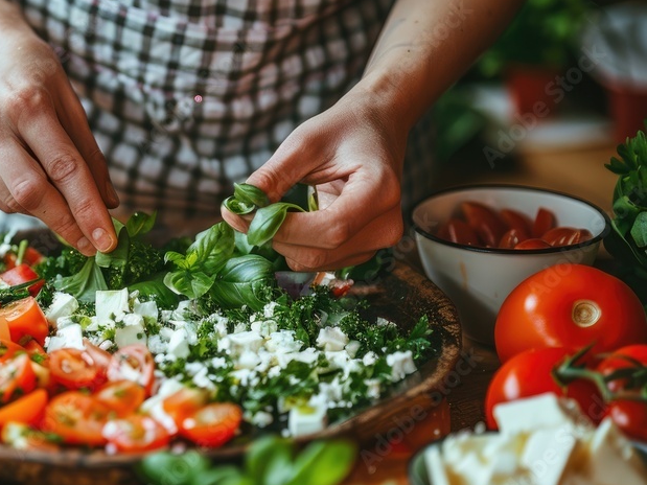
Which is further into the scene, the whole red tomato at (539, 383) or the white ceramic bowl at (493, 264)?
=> the white ceramic bowl
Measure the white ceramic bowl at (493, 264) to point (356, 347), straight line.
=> about 11.2 cm
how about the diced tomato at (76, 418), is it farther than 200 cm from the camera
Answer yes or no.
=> no
